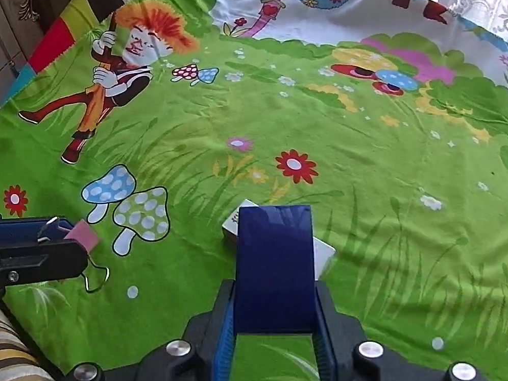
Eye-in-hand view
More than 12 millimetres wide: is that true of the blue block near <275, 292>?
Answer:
yes
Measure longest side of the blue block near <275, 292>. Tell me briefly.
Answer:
46 millimetres end to end.
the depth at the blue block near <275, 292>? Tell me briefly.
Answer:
The camera is 107 millimetres from the blue block near <275, 292>.
